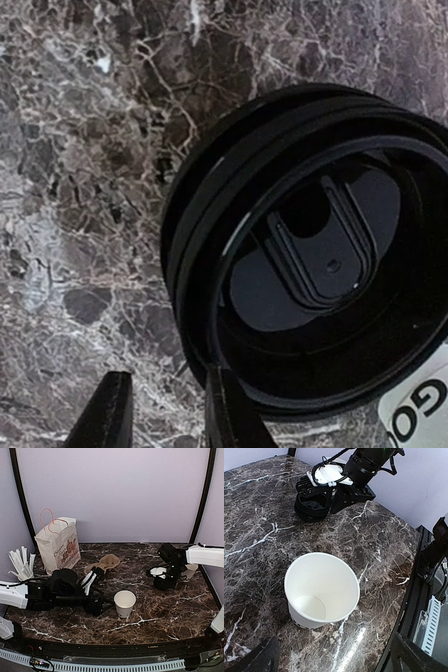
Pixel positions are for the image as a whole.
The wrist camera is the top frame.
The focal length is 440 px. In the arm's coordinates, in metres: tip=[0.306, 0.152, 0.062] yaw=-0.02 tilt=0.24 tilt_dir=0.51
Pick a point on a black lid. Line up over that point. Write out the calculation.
Black lid: pixel (326, 245)
Going straight down, the gripper lands at: (138, 276)
Error right in the image ≈ 0.046 m
Error up in the image ≈ 0.025 m
Image right, in the arm's axes = (cos(yaw), sin(yaw)) = (cos(-0.02), sin(-0.02)) = (1.000, -0.020)
Image up, in the arm's axes = (-sin(yaw), cos(yaw)) = (0.020, 1.000)
Move = error right × image right + error up × image up = 0.046 × (1.000, -0.020) + 0.025 × (0.020, 1.000) = (0.046, 0.024) m
New position = tip + move = (0.306, 0.152) + (0.046, 0.024) = (0.352, 0.176) m
Length of the move = √(0.046² + 0.024²) = 0.052 m
Lined up to begin with (within 0.02 m)? 0.052 ≥ 0.02, so no
